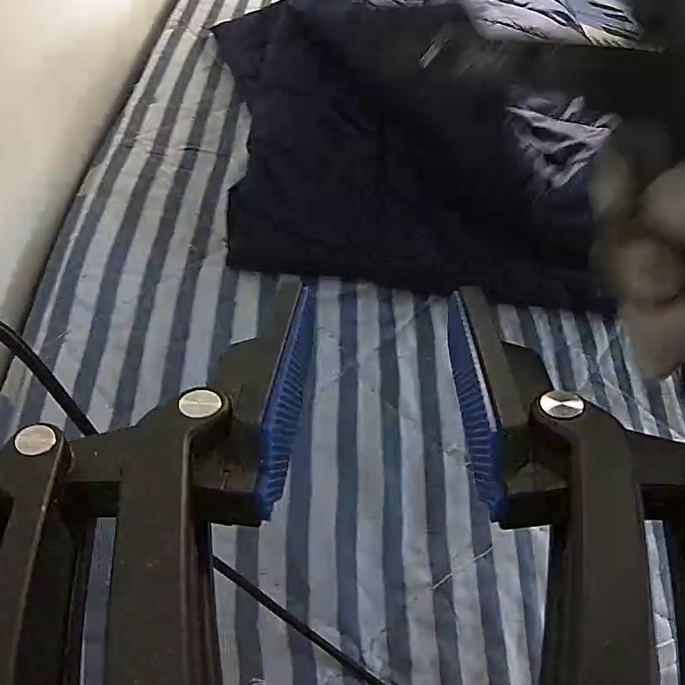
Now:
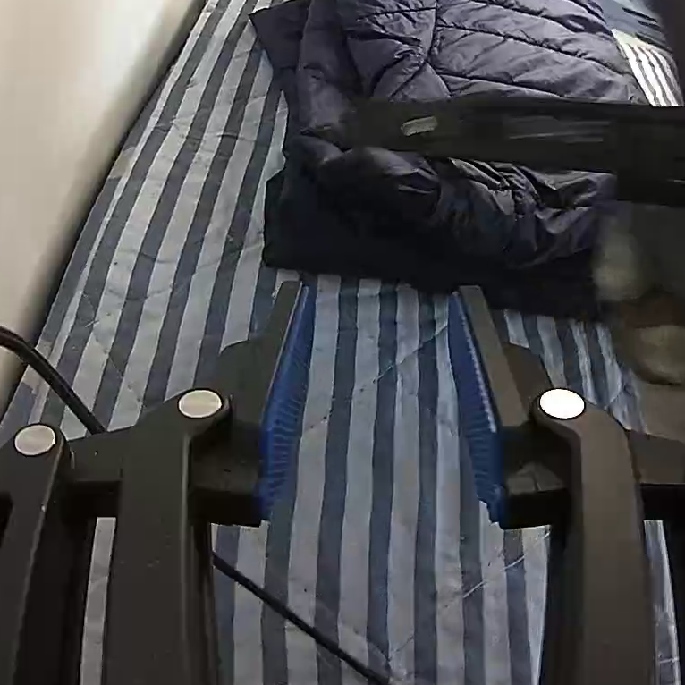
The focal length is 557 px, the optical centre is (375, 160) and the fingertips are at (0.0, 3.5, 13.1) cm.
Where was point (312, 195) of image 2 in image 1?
[275, 202]
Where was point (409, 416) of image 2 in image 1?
[371, 413]
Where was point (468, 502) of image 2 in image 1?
[433, 495]
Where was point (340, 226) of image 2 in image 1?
[302, 231]
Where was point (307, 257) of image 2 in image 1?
[269, 262]
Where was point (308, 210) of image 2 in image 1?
[270, 217]
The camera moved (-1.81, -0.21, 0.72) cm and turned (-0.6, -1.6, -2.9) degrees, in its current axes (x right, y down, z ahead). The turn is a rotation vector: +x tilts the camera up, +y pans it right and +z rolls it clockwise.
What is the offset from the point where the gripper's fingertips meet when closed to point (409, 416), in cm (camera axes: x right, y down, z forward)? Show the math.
In image 1: (371, 413)
Lens distortion: too large to triangulate
Depth ~ 26.1 cm
Right of the camera ~ 1.7 cm
Down from the camera ~ 13.0 cm
Offset = (right, down, depth) - fingertips = (1.7, 13.0, 26.1) - (0.0, 3.5, 13.1) = (1.7, 9.5, 13.0) cm
Between the fingers? no
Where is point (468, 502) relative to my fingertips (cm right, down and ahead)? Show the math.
In image 1: (433, 495)
Lens distortion: too large to triangulate
Depth ~ 23.4 cm
Right of the camera ~ 4.5 cm
Down from the camera ~ 16.8 cm
Offset = (right, down, depth) - fingertips = (4.5, 16.8, 23.4) - (0.0, 3.5, 13.1) = (4.5, 13.3, 10.3) cm
Between the fingers? no
